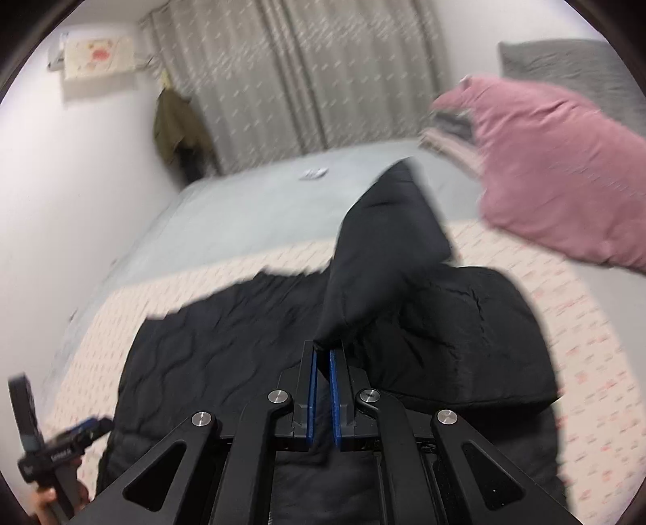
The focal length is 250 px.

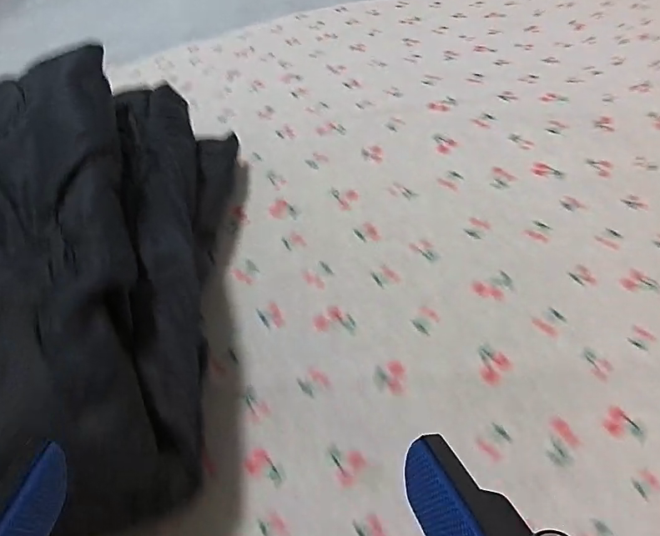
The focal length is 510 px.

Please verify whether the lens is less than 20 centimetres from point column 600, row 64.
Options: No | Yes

No

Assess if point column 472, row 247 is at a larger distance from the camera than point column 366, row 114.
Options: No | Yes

No

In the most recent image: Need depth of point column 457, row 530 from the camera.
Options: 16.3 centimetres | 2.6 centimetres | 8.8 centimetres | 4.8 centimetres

8.8 centimetres

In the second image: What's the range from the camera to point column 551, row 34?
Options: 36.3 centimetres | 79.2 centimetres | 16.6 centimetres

36.3 centimetres

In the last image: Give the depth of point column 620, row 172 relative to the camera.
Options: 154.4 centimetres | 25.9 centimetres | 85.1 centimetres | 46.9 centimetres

25.9 centimetres

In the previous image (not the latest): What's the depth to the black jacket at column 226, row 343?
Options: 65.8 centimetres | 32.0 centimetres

32.0 centimetres

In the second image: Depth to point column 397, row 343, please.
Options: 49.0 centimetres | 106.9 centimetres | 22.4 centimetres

22.4 centimetres

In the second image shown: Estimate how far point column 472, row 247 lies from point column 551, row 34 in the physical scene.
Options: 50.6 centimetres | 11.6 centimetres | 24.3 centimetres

24.3 centimetres

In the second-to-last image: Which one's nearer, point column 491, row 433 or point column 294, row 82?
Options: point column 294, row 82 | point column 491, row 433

point column 491, row 433

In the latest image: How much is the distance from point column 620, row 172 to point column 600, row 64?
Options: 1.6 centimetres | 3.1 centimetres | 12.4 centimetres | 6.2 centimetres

12.4 centimetres

